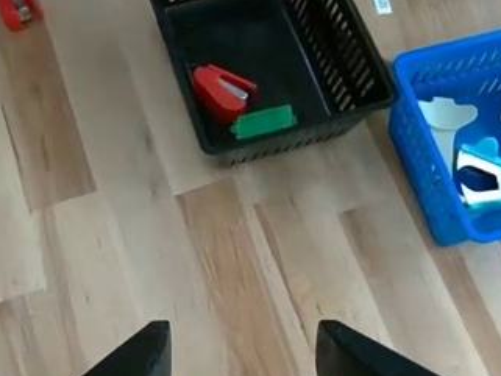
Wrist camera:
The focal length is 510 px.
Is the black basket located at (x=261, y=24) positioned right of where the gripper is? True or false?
true
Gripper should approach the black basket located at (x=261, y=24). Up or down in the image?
up
